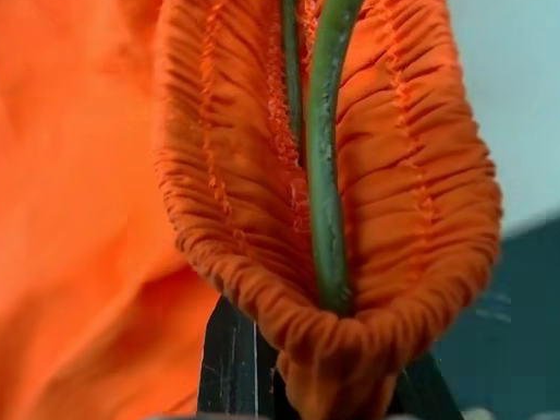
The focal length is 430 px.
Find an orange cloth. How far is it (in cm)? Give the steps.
Pixel: (417, 187)
Edge pixels: (173, 222), (476, 132)
Apparent span = sqrt((476 - 173)^2 + (222 - 132)^2) = 316 px
Actual span: about 5.0 cm
Distance from the camera = focal length * actual span / apparent span = 430 * 5.0 / 316 = 6.8 cm
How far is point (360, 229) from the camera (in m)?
0.072
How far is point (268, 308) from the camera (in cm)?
6.1
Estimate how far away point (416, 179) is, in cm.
7.1
